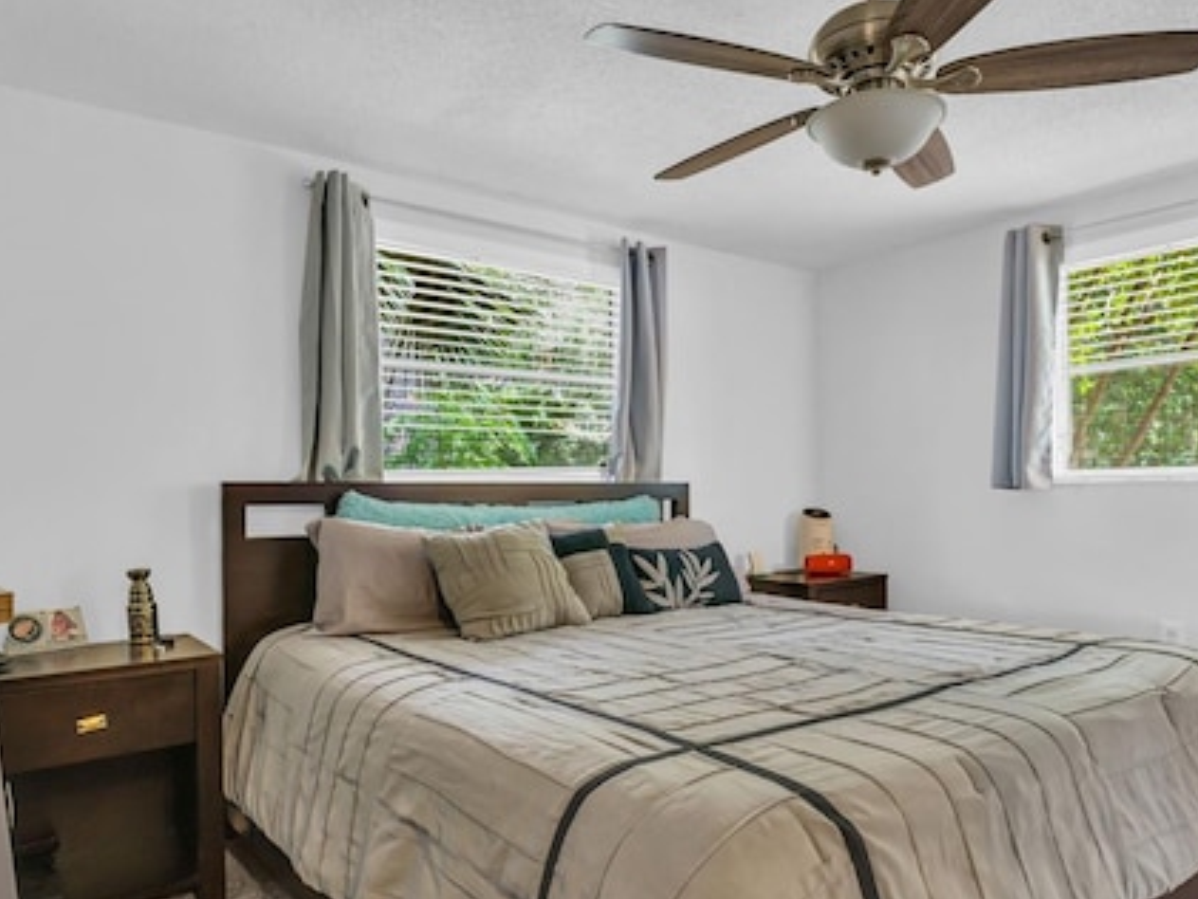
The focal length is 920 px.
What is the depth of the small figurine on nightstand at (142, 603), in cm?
261.0
